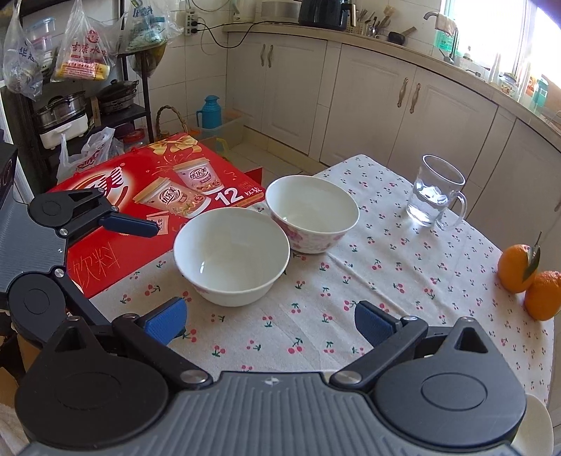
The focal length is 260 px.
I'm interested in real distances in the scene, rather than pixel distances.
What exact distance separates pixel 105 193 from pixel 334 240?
407 mm

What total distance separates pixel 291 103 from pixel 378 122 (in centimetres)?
53.7

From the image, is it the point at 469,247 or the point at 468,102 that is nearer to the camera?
the point at 469,247

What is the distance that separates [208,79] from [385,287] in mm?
1742

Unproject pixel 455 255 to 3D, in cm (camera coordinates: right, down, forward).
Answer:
(29.4, 2.2, 34.1)

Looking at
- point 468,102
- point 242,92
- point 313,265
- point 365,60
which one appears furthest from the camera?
point 242,92

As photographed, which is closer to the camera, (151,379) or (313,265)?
(151,379)

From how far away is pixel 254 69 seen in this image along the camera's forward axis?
1.37 meters

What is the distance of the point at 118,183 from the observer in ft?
1.41

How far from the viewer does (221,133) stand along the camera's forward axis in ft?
4.80

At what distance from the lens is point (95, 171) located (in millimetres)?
450

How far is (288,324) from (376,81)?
1.14 m

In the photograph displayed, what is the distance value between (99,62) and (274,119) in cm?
106.7

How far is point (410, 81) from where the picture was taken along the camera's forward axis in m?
0.82

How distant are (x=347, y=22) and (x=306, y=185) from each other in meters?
1.26

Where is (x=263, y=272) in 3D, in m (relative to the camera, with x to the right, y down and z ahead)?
(-0.008, 0.033, 0.271)

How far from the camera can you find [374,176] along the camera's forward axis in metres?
0.47

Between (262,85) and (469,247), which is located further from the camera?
(262,85)

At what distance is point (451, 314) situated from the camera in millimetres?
266

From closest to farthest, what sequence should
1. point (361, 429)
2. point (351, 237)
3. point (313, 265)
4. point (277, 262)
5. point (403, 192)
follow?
point (361, 429), point (277, 262), point (313, 265), point (351, 237), point (403, 192)

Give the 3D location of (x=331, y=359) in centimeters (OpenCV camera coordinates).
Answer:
(5.7, 11.3, 22.6)

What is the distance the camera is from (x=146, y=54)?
2.749 ft

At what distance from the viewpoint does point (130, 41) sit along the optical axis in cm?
71.0
